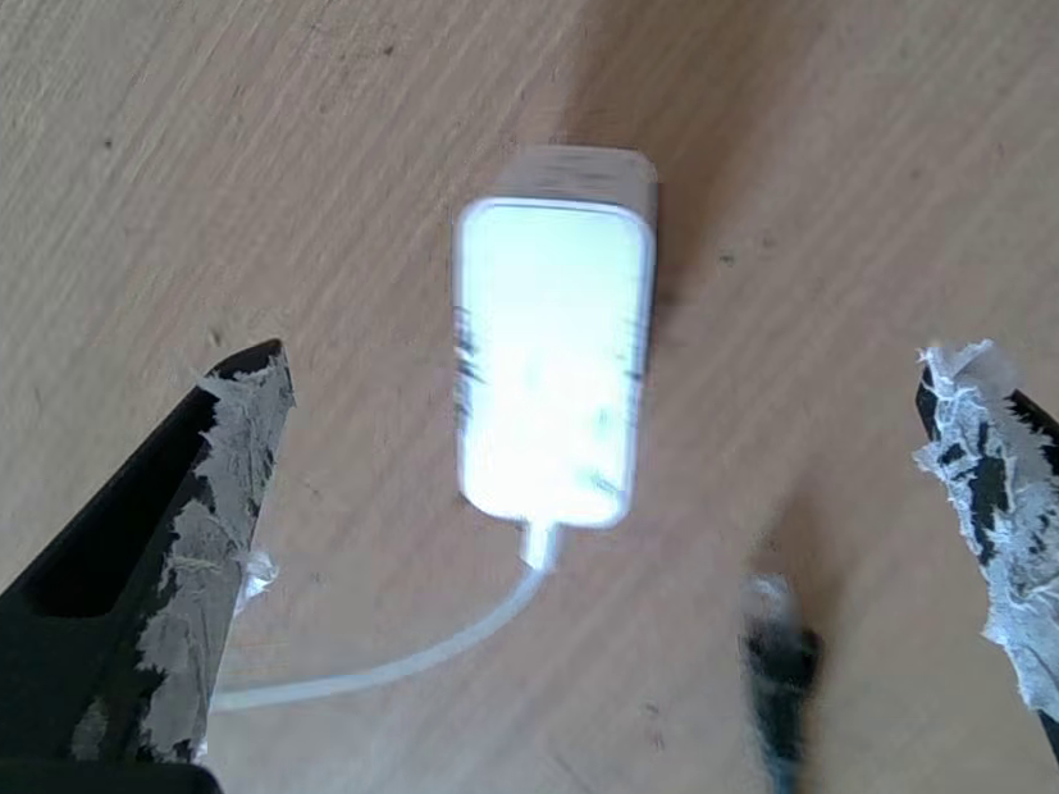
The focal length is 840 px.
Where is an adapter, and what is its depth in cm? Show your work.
Location: (556, 360)
Edges: (457, 330), (646, 339)
Apparent span = √((646 − 457)² + (339 − 330)²) = 189 px
Real span ≈ 3.0 cm
Depth = focal length × real span / apparent span = 840 × 3.0 / 189 = 13.3 cm
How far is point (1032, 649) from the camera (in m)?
0.091
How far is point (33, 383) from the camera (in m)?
0.210
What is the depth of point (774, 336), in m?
0.183
